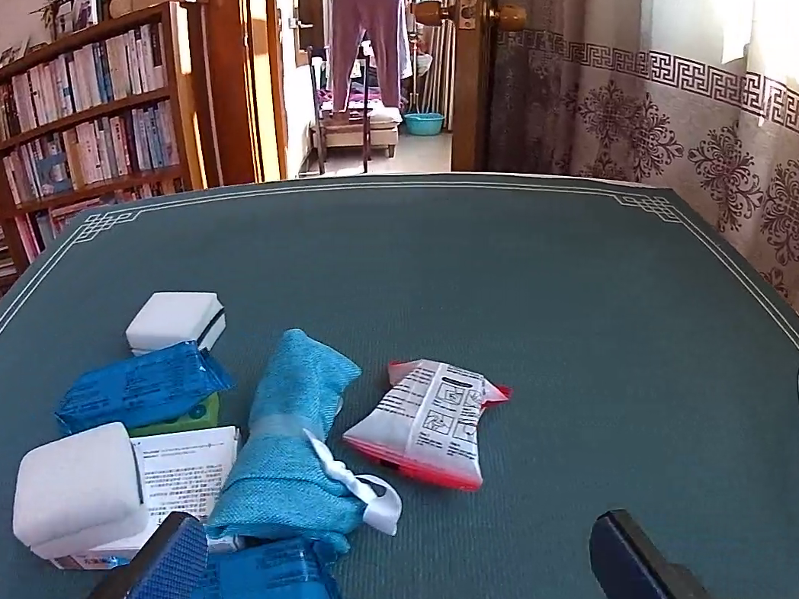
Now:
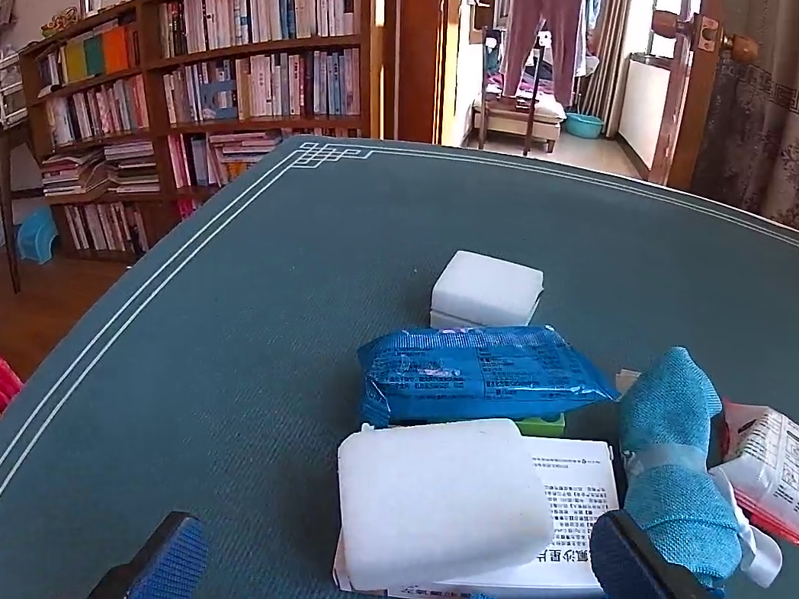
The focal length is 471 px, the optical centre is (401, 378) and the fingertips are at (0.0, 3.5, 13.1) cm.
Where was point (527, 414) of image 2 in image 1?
[174, 416]
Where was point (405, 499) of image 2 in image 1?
[40, 495]
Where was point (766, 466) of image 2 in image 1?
[401, 417]
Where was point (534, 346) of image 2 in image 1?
[168, 361]
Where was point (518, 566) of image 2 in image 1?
[134, 533]
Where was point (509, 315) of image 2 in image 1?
[180, 337]
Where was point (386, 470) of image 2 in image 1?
[35, 476]
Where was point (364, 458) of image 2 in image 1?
[27, 468]
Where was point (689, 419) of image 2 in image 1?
[294, 391]
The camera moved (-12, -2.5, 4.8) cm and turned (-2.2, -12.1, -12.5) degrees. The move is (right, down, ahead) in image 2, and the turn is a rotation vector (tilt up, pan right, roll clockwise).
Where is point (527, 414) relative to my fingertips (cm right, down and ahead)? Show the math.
Same point in image 1: (174, 416)
Lens distortion: too large to triangulate
Depth by eye ≈ 18.3 cm
Right of the camera = (x - centre x) * depth / focal length = (527 - 401) * 18.3 / 471 = 4.9 cm
Down from the camera = (y - centre y) * depth / focal length = (414 - 378) * 18.3 / 471 = 1.4 cm
Offset = (right, down, depth) - fingertips = (4.9, 1.4, 18.3) - (0.0, 3.5, 13.1) = (4.9, -2.1, 5.2) cm
Would closing now pinch that exact spot? no
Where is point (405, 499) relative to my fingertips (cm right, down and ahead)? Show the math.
Same point in image 1: (40, 495)
Lens distortion: too large to triangulate
Depth by eye ≈ 13.2 cm
Right of the camera = (x - centre x) * depth / focal length = (405 - 401) * 13.2 / 471 = 0.1 cm
Down from the camera = (y - centre y) * depth / focal length = (499 - 378) * 13.2 / 471 = 3.4 cm
Offset = (right, down, depth) - fingertips = (0.1, 3.4, 13.2) - (0.0, 3.5, 13.1) = (0.1, -0.1, 0.1) cm
Would closing now pinch that exact spot? yes
